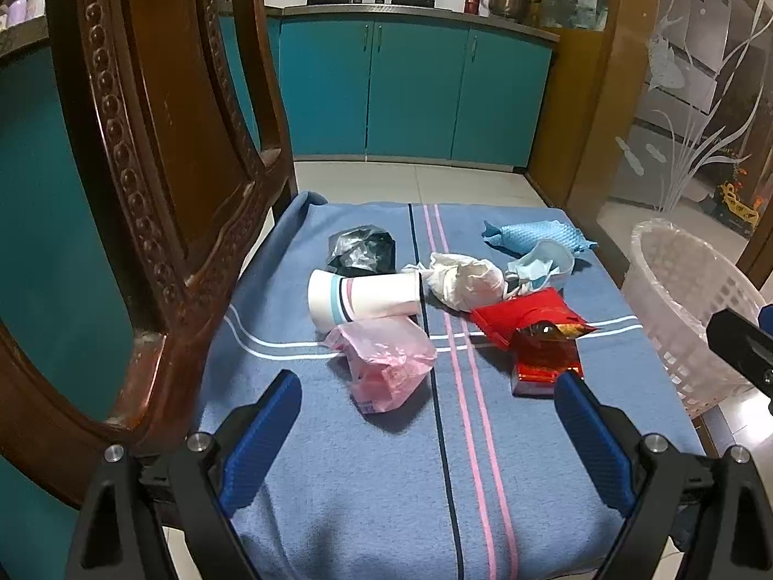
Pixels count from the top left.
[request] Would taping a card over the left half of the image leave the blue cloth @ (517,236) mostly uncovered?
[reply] yes
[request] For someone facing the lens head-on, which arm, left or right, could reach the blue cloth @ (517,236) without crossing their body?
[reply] left
